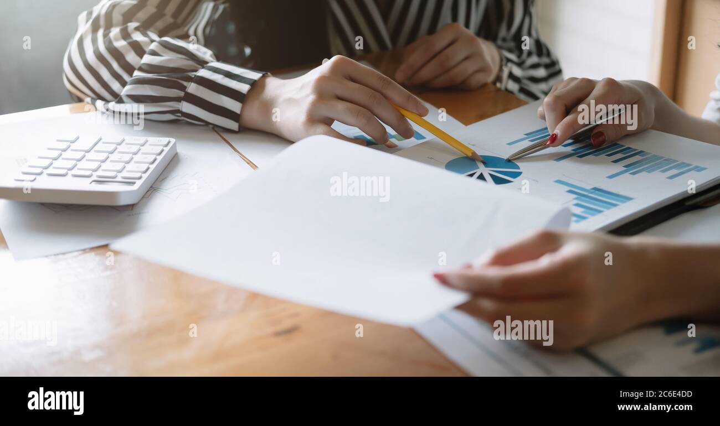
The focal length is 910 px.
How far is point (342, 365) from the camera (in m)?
0.611
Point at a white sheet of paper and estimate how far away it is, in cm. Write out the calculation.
Pixel: (345, 233)
Opposite edges: (114, 244), (568, 219)
Apparent span = √((568 − 114)² + (244 − 219)²) = 455 px
Physical span ≈ 32.0 cm
Depth = focal length × physical span ÷ apparent span = 910 × 32.0 ÷ 455 = 64.0 cm
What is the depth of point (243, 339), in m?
0.632
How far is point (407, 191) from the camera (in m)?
0.681
